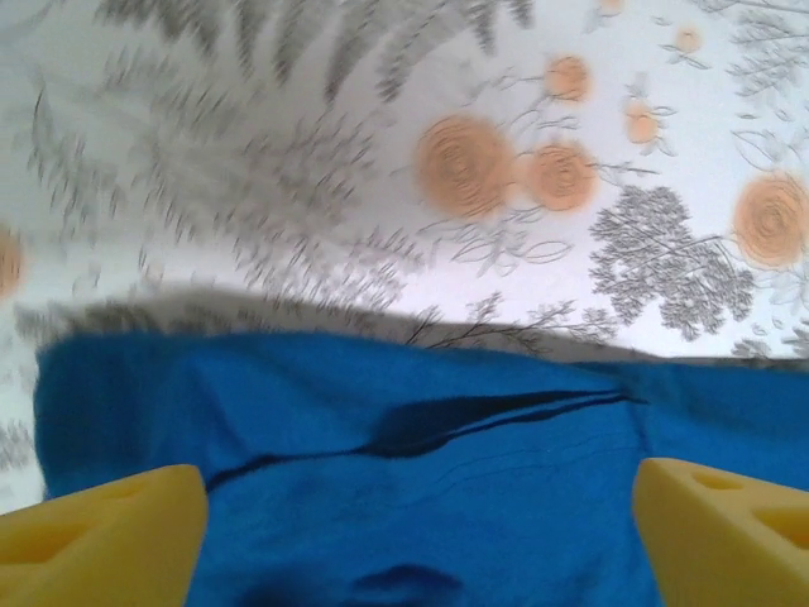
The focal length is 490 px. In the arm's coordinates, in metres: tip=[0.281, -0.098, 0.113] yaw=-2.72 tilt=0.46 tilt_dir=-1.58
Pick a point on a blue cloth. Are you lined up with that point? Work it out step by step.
Blue cloth: pixel (381, 474)
Spot straight below the gripper: (369, 395)
Error right in the picture: about 0.003 m
Error up in the picture: about -0.027 m
Picture right, in the arm's axes = (cos(yaw), sin(yaw)) = (cos(-2.72), sin(-2.72)) = (-0.912, -0.409)
Picture up, in the arm's axes = (-sin(yaw), cos(yaw)) = (0.409, -0.912)
Move = error right * picture right + error up * picture up = 0.003 * (-0.912, -0.409) + (-0.027) * (0.409, -0.912) = (-0.014, 0.023) m
Goal = tip + move = (0.281, -0.098) + (-0.014, 0.023) = (0.267, -0.075) m
Length of the move = sqrt((-0.014)^2 + 0.023^2) = 0.027 m
Lined up (within 0.02 m)? 0.027 >= 0.02, so no
